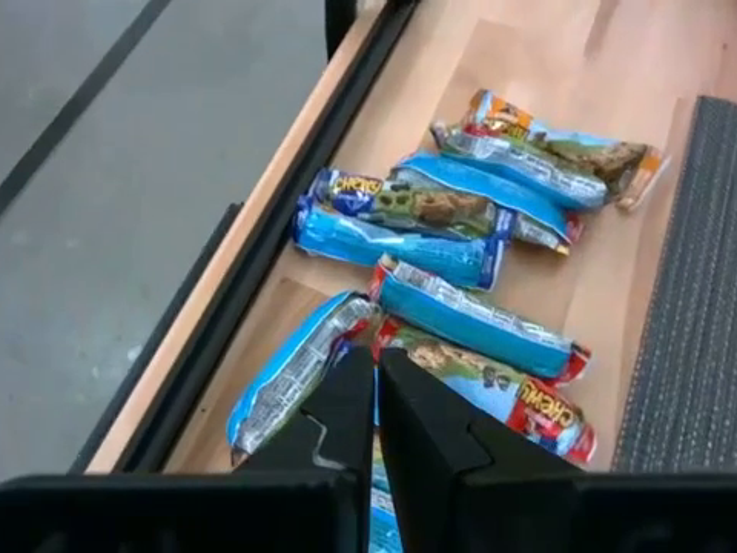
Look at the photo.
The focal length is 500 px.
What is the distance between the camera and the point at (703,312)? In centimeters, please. 31.8 cm
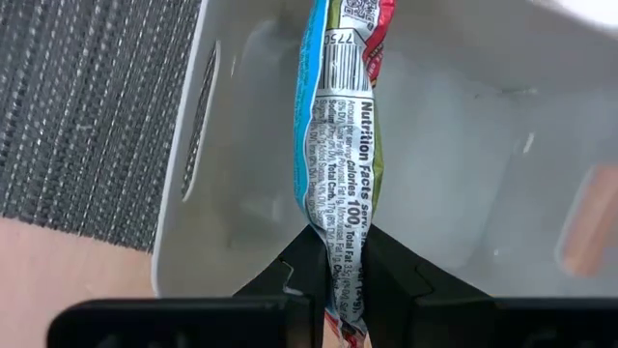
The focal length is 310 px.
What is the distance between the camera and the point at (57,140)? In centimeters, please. 15.7 cm
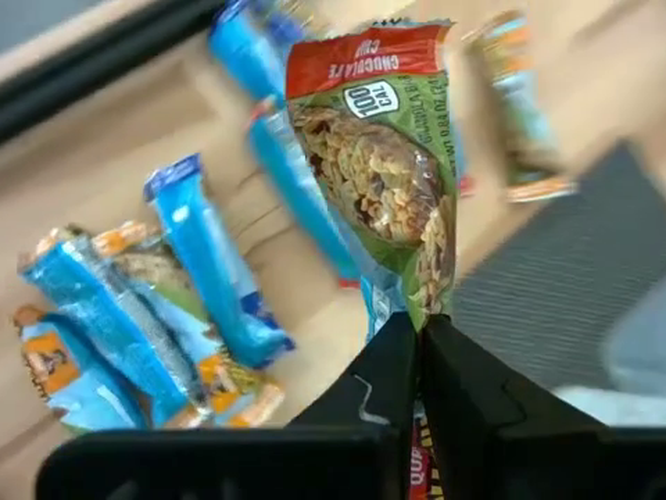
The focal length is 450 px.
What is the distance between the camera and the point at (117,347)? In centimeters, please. 25.3 cm
